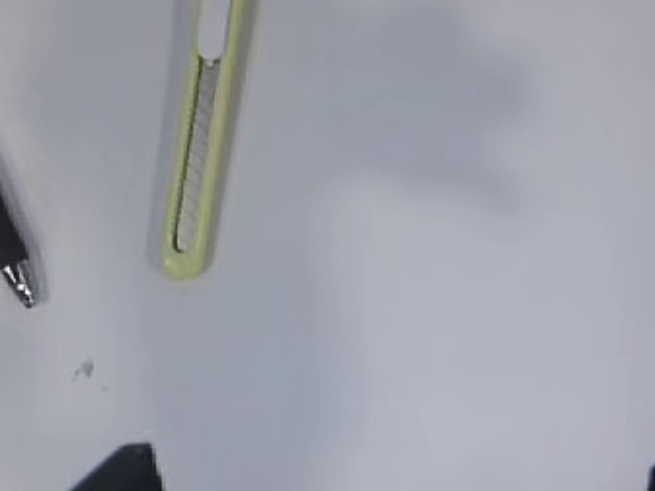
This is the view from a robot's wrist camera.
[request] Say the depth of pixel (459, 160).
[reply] Approximately 33.0 centimetres.
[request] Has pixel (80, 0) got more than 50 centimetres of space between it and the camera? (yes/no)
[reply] no
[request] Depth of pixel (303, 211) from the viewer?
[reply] Roughly 33.5 centimetres.
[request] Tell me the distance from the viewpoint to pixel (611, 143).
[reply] Maybe 32.4 centimetres.
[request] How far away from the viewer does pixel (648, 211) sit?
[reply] About 32.4 centimetres.
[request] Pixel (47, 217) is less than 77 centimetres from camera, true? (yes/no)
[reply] yes
